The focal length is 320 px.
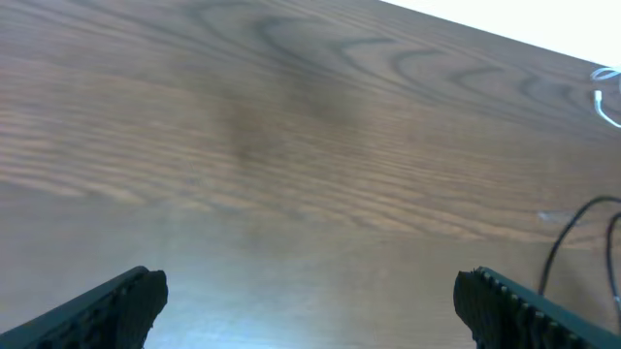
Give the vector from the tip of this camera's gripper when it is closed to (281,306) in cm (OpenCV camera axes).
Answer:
(-3.5, 11.9, 26.7)

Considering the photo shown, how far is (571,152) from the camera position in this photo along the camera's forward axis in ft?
1.72

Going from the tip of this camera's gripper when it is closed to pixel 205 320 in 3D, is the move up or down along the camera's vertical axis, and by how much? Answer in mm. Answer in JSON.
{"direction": "down", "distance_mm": 124}

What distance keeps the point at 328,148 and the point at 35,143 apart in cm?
32.7

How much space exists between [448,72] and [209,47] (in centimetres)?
35.8

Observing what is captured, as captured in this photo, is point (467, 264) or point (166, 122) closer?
point (166, 122)

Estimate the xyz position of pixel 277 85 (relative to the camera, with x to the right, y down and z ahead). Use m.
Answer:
(-0.047, -0.117, 0.416)

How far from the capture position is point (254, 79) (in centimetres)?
40.9

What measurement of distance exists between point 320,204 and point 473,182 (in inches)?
9.31

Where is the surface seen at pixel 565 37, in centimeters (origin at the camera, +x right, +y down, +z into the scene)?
(43.1, -23.5, 53.3)

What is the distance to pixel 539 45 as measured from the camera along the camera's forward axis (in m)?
0.56

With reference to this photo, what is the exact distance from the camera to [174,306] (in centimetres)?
33.5

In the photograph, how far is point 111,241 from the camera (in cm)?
33.2

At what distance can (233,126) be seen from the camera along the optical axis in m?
0.39

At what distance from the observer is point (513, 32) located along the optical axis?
20.96 inches

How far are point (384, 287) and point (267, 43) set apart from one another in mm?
356

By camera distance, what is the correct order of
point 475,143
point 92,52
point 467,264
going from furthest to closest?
point 475,143
point 467,264
point 92,52

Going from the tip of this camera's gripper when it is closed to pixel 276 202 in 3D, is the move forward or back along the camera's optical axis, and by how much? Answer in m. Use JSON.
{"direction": "forward", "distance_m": 0.289}

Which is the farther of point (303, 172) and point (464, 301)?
point (303, 172)

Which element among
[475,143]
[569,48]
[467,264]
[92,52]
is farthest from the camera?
[569,48]

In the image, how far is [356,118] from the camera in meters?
0.43

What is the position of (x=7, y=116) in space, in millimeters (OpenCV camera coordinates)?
(-324, -61, 331)

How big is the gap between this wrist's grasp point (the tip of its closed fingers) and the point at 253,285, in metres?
0.29

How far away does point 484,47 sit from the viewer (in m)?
0.52

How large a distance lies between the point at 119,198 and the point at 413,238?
360 millimetres

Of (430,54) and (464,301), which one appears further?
(430,54)

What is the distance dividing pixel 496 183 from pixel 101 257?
0.53m
